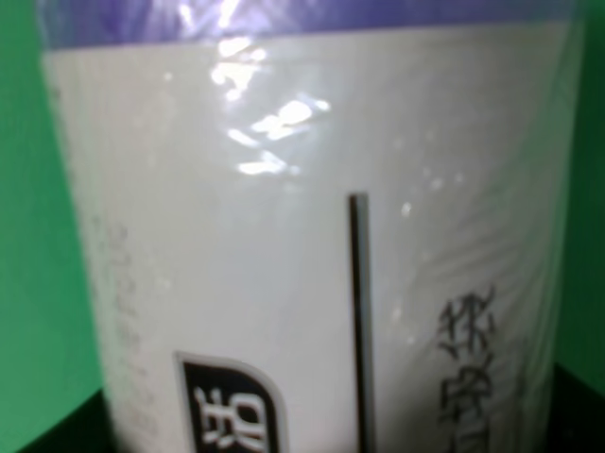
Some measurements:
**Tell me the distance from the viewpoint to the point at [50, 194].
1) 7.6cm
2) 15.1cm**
2) 15.1cm

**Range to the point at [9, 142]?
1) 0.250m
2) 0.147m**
2) 0.147m

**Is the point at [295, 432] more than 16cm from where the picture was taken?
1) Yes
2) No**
2) No

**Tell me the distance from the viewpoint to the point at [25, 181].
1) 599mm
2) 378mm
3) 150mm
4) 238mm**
3) 150mm

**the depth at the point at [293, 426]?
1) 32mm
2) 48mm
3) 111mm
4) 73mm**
4) 73mm

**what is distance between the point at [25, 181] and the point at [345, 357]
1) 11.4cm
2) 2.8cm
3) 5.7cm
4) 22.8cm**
1) 11.4cm

